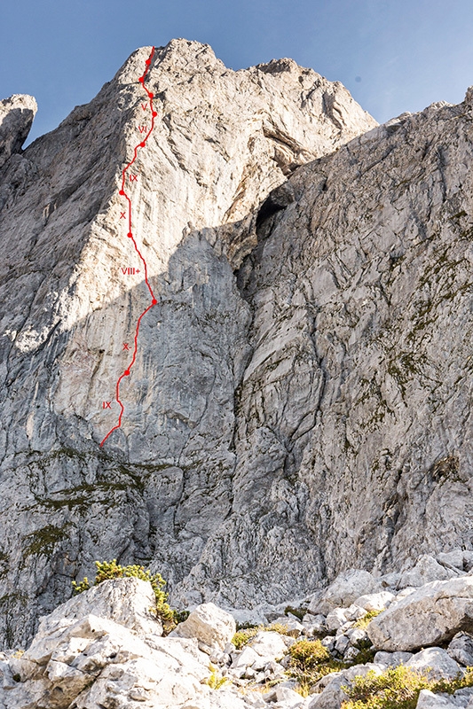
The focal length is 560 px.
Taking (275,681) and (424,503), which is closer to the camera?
(275,681)

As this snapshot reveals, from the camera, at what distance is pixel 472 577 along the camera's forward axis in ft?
51.6

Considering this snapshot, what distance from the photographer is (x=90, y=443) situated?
4872 cm

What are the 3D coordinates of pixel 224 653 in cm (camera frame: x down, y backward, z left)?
(964, -1798, 37)

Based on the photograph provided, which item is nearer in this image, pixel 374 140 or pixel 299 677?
pixel 299 677

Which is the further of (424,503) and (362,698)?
(424,503)

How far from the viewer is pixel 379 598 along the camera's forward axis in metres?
20.3

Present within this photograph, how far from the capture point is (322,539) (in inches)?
1492

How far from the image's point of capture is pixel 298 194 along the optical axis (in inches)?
2751

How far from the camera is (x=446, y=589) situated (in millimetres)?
15180

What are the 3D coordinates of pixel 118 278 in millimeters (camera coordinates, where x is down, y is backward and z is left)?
(-7559, -55688, 11758)

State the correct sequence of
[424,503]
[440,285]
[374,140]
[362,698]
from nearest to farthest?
1. [362,698]
2. [424,503]
3. [440,285]
4. [374,140]

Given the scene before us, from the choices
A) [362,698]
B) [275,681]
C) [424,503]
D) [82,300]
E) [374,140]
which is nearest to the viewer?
[362,698]

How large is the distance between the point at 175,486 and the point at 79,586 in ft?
75.7

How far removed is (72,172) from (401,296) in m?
47.7

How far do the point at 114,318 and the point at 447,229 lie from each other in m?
31.1

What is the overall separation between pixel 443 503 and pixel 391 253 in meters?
25.8

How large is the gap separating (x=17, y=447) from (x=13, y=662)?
111 ft

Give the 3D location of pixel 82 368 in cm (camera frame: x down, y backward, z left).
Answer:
(126, -5141, 1420)

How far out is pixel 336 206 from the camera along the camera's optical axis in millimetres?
62000

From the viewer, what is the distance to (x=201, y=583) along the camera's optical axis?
121 ft

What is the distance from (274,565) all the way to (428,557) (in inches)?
631

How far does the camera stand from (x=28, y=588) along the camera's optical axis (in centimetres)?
3816
